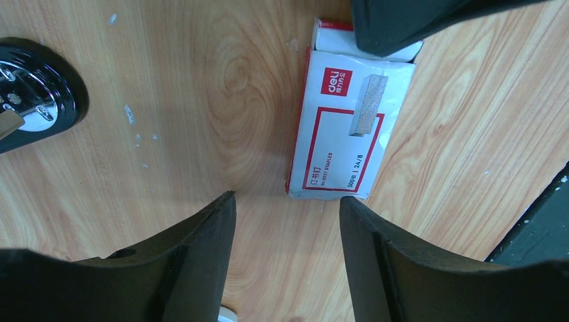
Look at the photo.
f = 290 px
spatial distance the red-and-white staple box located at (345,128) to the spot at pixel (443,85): 0.045 m
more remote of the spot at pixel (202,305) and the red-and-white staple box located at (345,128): the red-and-white staple box located at (345,128)
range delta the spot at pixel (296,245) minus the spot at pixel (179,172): 0.035 m
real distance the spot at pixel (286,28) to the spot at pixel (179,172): 0.084 m
